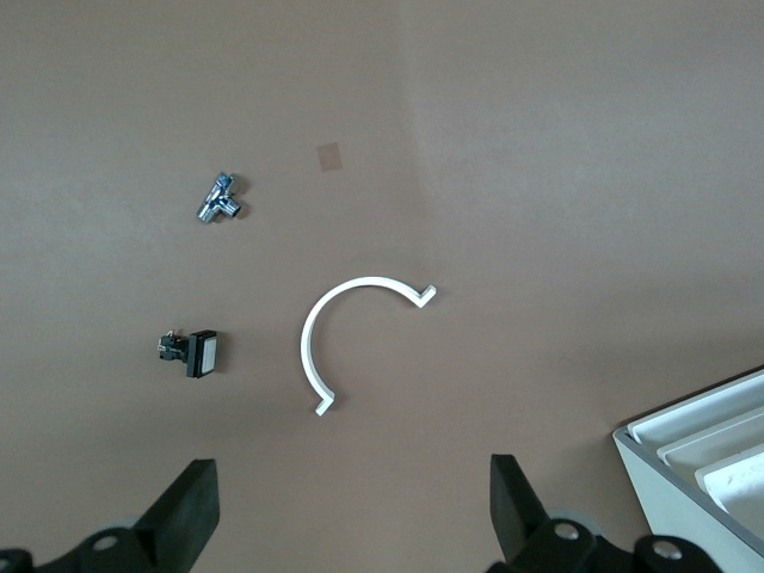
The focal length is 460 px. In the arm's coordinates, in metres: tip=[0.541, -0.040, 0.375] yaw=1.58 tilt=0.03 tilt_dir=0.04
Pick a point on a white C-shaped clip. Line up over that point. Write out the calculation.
White C-shaped clip: at (367, 281)
Where the gripper would land: (377, 306)
Gap right in the picture ≈ -0.011 m
Gap up in the picture ≈ 0.031 m
Picture right, in the arm's axes = (cos(yaw), sin(yaw)) = (cos(1.58), sin(1.58)) = (-0.009, 1.000)
Picture up, in the arm's axes = (-sin(yaw), cos(yaw)) = (-1.000, -0.009)
Move = gap right × picture right + gap up × picture up = -0.011 × (-0.009, 1.000) + 0.031 × (-1.000, -0.009) = (-0.031, -0.011) m
Target = tip + move = (0.541, -0.040) + (-0.031, -0.011) = (0.510, -0.051) m
Length of the move = √((-0.031)² + (-0.011)²) = 0.033 m
Lined up to begin with (within 0.02 m)? 0.033 ≥ 0.02, so no
